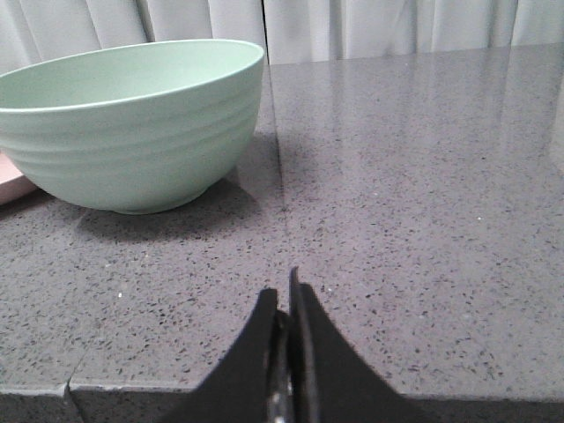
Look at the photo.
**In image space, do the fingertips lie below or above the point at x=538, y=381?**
above

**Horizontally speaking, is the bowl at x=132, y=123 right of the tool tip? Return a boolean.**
false

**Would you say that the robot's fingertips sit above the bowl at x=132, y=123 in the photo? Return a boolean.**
false

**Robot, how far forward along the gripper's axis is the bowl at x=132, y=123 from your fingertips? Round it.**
13 cm

